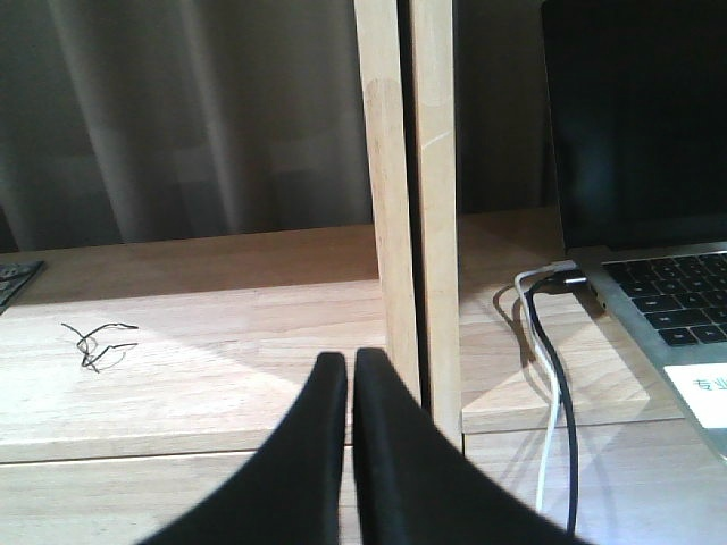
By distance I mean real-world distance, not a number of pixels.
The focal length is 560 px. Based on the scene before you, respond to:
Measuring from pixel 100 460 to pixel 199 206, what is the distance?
1.247ft

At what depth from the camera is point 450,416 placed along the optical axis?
13.57 inches

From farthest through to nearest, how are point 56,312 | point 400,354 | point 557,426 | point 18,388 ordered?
point 56,312, point 18,388, point 557,426, point 400,354

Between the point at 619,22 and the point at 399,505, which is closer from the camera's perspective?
the point at 399,505

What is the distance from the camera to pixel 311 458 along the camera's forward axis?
77 millimetres

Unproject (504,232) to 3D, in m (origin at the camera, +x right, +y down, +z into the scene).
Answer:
(0.155, -0.017, 0.566)

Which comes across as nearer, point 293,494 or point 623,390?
point 293,494

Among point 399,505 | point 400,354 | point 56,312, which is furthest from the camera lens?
point 56,312

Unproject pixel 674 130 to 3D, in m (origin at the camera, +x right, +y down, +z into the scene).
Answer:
(0.271, -0.100, 0.476)

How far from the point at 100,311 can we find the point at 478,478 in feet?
1.602

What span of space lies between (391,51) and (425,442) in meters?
0.205

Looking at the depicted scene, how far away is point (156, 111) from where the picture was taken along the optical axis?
0.644m

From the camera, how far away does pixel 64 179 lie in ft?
2.229

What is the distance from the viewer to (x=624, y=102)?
1.560ft

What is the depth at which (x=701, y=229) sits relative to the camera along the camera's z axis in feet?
1.573

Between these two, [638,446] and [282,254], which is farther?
[282,254]

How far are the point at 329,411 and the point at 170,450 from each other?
0.304 meters

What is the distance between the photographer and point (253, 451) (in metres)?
0.352

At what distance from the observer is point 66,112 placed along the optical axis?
647 mm

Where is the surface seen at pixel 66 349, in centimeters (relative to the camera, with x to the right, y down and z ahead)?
(-22.4, 7.9, 44.9)

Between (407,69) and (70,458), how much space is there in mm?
313

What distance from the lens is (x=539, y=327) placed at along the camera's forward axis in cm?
38.6

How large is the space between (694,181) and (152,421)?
46.3 centimetres
